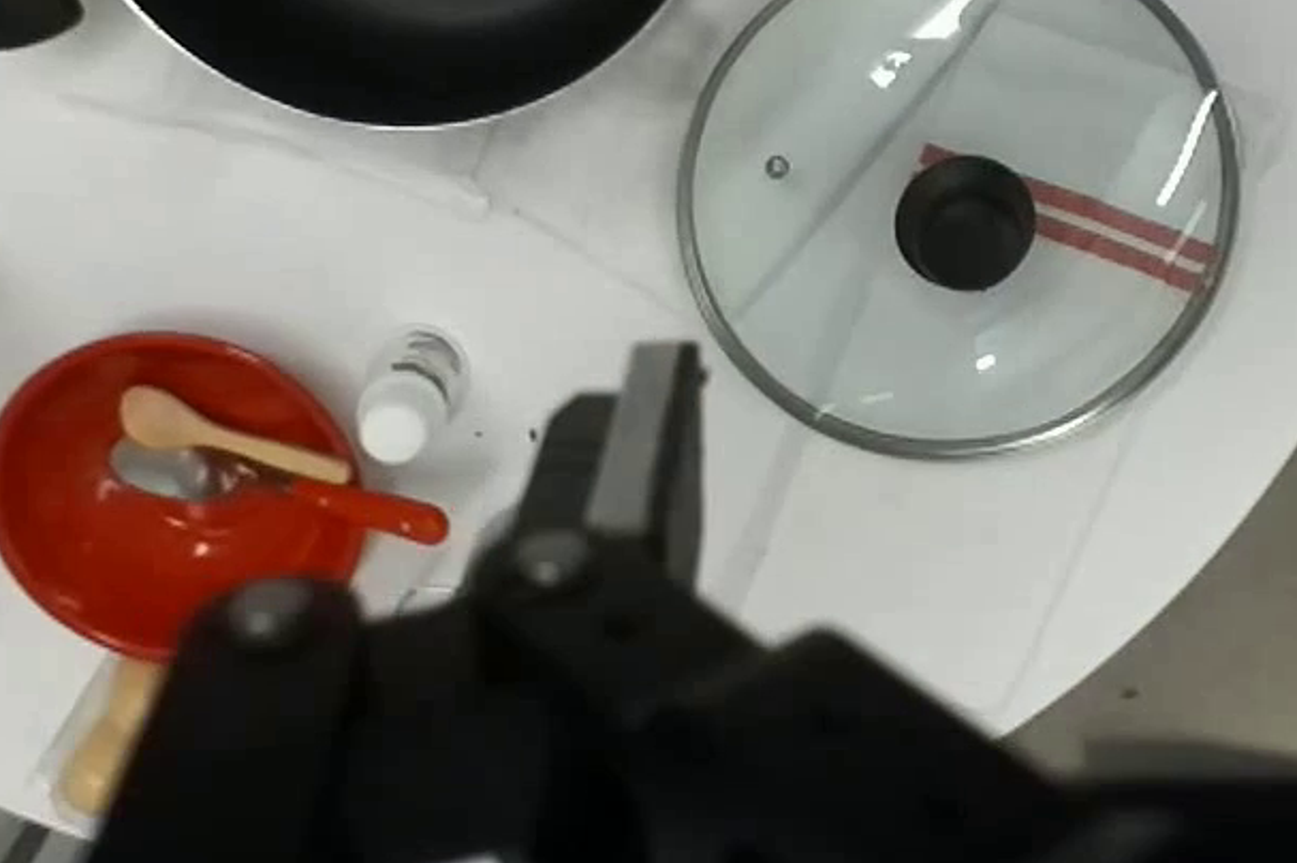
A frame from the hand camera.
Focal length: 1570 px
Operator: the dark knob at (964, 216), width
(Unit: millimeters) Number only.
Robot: 59
